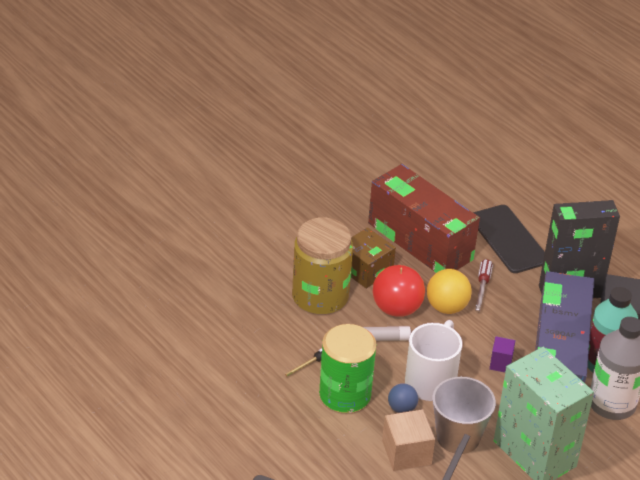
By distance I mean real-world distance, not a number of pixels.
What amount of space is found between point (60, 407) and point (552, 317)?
71.2 cm

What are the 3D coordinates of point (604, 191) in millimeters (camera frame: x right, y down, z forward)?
(466, -79, 2701)

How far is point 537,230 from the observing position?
103.21 inches

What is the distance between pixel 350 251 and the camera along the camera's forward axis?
94.65 inches

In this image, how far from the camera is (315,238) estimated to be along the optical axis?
7.853 ft

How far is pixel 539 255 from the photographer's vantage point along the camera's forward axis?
256.6 cm

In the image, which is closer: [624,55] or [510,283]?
[510,283]

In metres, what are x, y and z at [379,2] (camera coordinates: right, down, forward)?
(0.111, -0.444, 3.080)

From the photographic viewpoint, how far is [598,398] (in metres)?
2.318

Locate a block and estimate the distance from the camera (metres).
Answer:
[502,354], 2.362 metres

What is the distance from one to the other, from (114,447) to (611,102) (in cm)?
114.0

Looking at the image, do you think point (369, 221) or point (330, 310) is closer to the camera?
point (330, 310)

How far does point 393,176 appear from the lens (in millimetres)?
2565

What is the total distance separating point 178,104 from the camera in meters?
2.821

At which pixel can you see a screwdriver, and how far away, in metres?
(483, 281), 2.509 metres

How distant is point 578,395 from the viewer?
2.152m

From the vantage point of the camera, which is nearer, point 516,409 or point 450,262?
point 516,409

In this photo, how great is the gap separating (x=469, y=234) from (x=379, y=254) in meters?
0.143

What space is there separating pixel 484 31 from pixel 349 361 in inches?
39.07
